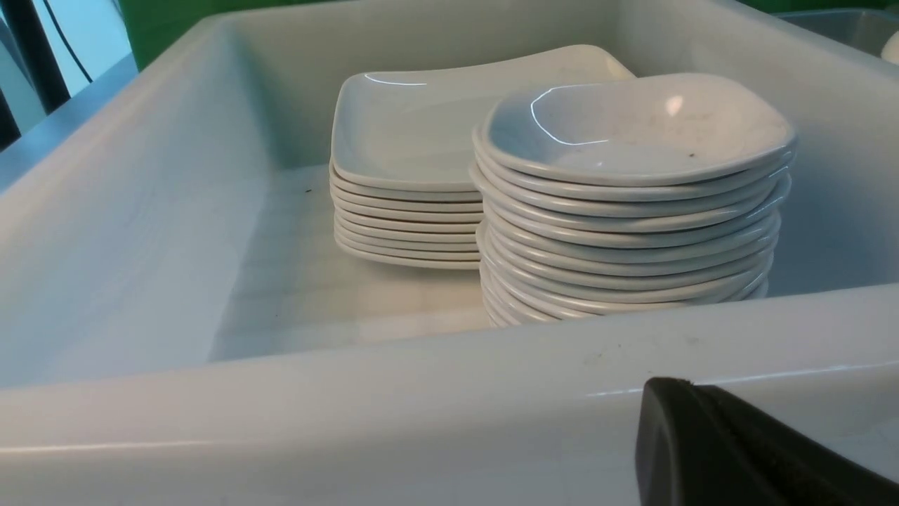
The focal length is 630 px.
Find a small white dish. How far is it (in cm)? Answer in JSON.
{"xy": [676, 128], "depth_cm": 30.4}
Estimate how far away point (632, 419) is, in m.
0.14
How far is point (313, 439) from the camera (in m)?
0.14
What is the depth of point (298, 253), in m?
0.47
